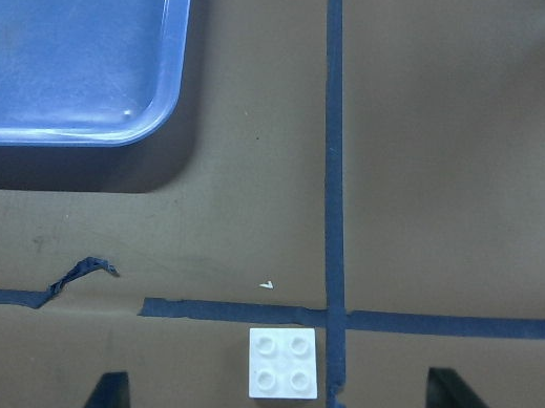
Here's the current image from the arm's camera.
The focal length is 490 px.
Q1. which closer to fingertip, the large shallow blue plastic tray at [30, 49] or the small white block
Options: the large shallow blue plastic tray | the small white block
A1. the small white block

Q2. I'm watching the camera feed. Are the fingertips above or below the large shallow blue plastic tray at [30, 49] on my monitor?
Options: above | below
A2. below

